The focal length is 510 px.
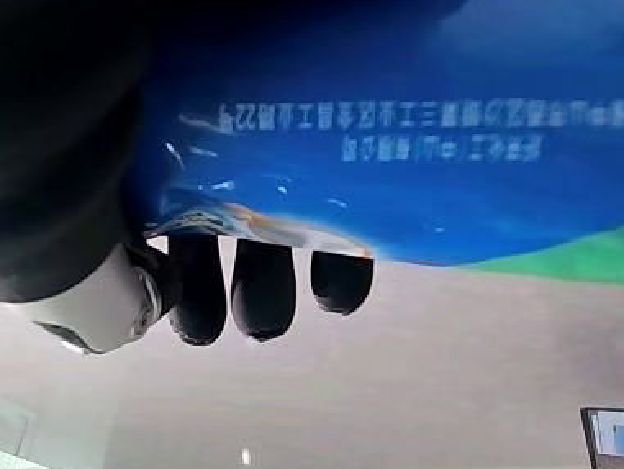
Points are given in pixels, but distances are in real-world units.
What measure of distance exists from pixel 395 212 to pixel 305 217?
0.01 meters

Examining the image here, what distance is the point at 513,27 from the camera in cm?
7.6

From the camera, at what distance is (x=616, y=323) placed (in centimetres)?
76.6

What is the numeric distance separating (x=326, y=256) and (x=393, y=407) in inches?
38.76

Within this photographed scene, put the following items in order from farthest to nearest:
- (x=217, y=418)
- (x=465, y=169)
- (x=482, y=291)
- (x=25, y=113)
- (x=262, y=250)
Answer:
(x=217, y=418) → (x=482, y=291) → (x=262, y=250) → (x=465, y=169) → (x=25, y=113)

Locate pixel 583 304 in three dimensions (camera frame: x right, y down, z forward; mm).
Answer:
(351, 95, 742)

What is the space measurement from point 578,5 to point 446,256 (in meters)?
0.04

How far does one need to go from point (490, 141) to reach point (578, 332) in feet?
2.66

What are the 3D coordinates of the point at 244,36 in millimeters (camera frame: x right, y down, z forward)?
(-11, -30, 82)

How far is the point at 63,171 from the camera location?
0.07m

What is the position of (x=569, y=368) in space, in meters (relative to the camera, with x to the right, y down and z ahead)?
(0.395, 0.212, 0.870)

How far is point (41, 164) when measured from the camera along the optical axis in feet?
0.21

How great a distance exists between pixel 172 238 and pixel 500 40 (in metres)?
0.07

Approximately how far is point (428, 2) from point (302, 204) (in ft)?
0.11

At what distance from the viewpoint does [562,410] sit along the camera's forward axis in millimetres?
977

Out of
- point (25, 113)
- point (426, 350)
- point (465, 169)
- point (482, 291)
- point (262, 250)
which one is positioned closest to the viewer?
point (25, 113)

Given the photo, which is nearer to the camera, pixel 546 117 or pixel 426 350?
pixel 546 117

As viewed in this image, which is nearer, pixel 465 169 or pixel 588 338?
pixel 465 169

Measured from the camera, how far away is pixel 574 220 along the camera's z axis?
8.2 centimetres

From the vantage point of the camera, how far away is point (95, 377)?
97.9 cm

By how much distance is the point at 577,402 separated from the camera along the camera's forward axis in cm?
94.7

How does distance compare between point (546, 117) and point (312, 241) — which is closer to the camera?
point (546, 117)

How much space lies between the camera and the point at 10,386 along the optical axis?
1.01m
